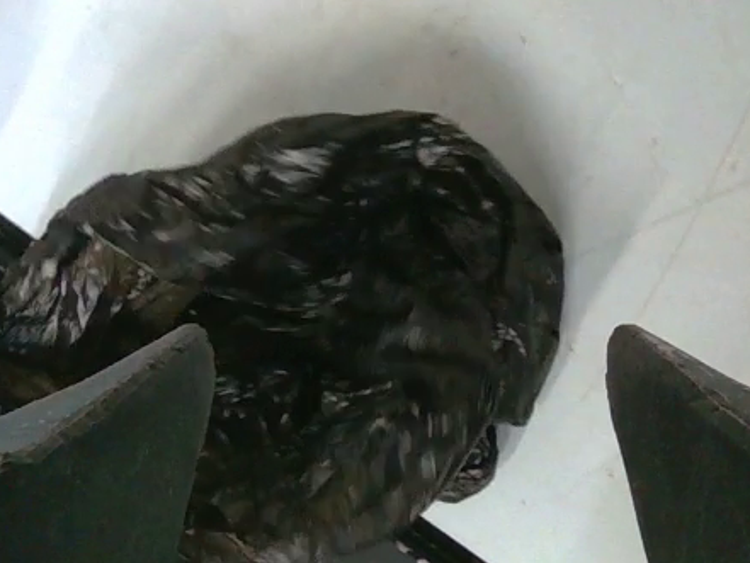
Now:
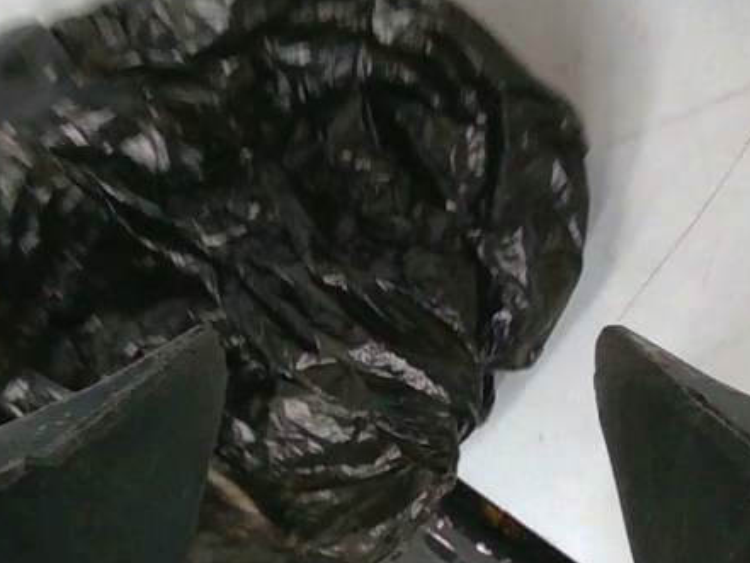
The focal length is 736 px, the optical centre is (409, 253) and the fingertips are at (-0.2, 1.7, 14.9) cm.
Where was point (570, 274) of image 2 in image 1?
[553, 344]
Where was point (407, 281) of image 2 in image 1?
[430, 344]
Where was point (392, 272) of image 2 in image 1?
[418, 338]
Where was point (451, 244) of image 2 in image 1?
[468, 314]
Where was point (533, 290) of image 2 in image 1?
[530, 349]
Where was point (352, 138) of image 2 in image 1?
[400, 239]
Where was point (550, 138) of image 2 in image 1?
[541, 239]
